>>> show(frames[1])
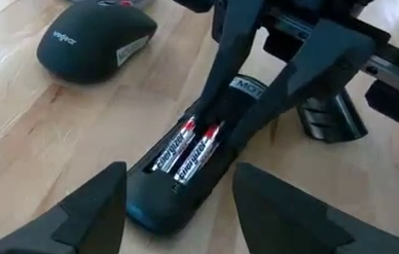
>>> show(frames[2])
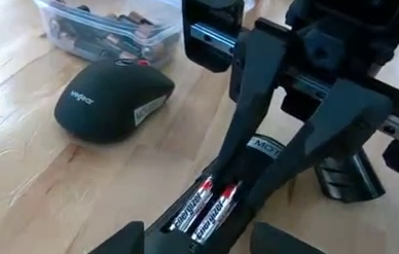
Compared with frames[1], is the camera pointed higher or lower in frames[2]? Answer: higher
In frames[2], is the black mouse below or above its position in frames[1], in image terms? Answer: below
